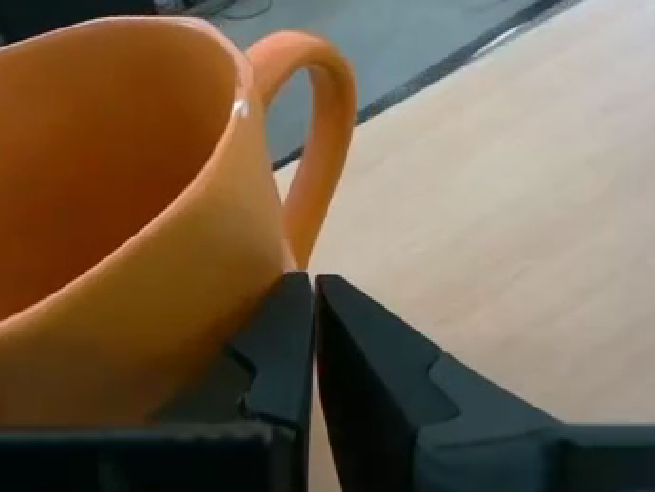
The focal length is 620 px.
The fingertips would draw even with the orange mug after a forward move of 3.2 cm.
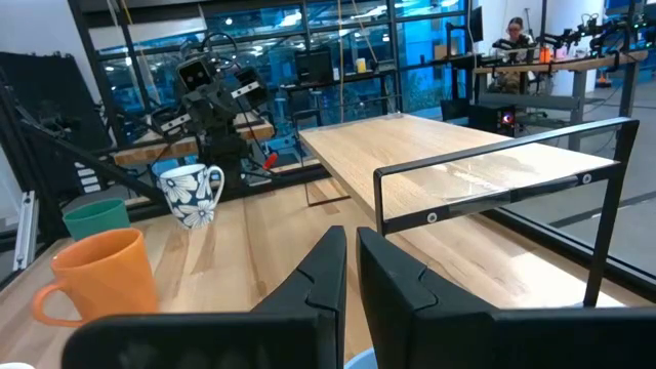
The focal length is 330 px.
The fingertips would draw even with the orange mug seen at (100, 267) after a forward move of 18.6 cm.
